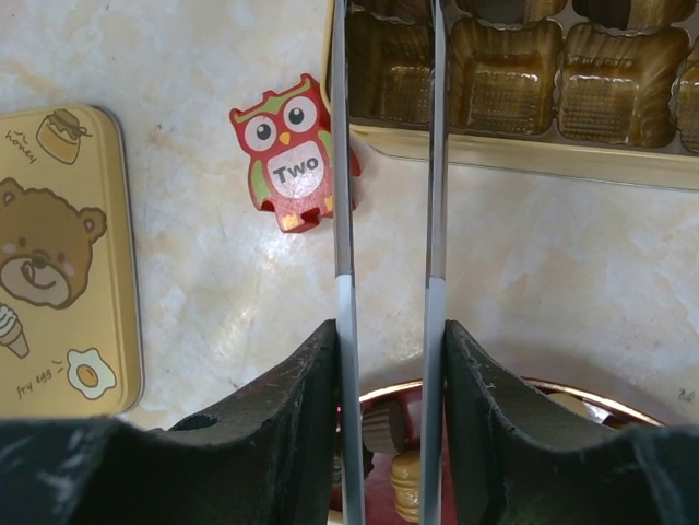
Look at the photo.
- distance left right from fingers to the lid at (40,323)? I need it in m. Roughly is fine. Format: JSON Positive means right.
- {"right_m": -0.21}
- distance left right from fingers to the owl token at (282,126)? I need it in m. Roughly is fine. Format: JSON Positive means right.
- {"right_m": -0.06}
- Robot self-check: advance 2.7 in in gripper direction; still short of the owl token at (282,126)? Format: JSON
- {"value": true}
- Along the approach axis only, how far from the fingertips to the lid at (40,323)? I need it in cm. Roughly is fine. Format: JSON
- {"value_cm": 7}
